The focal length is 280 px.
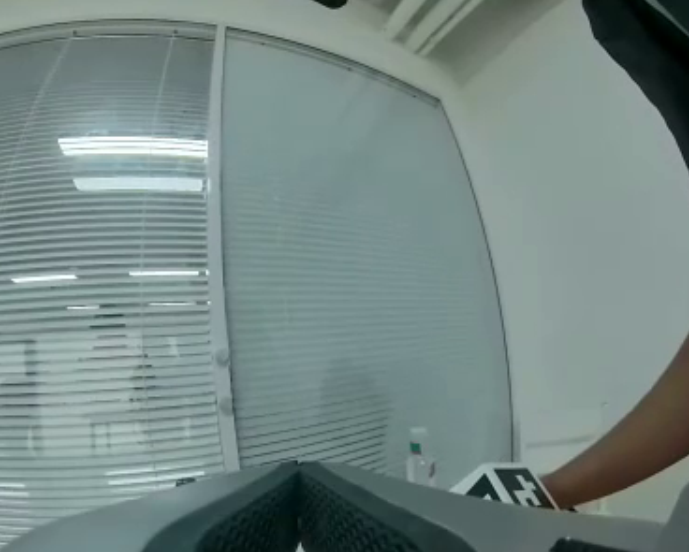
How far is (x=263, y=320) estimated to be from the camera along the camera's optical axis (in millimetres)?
657

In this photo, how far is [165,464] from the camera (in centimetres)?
42.8

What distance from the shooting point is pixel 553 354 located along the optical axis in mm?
970

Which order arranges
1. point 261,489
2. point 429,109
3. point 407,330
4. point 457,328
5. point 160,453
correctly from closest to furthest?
point 261,489 < point 160,453 < point 407,330 < point 457,328 < point 429,109

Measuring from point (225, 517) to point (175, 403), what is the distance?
0.581 meters

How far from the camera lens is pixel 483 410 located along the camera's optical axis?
0.949m

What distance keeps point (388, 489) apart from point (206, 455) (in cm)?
59.6

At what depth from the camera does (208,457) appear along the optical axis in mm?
479

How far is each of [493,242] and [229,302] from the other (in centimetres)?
112.2

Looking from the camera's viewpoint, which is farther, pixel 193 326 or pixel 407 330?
pixel 407 330

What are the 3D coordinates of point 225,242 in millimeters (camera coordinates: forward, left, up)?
(683, 297, 93)

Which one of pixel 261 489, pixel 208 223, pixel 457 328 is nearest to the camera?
pixel 261 489

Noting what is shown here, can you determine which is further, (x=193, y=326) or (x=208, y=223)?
(x=208, y=223)

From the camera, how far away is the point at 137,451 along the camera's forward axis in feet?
1.345

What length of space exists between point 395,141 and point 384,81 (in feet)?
1.604

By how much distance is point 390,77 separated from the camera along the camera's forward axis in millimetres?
1458

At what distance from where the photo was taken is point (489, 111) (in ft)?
4.361

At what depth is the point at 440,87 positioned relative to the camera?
1.580m

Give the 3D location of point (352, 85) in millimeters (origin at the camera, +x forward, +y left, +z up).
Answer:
(1251, -61, 892)

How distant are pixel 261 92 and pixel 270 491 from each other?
118.2 cm

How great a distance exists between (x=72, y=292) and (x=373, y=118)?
4.129 feet

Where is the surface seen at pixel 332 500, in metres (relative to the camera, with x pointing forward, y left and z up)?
(0.072, 0.002, -0.070)

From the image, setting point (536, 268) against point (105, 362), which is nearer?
point (105, 362)
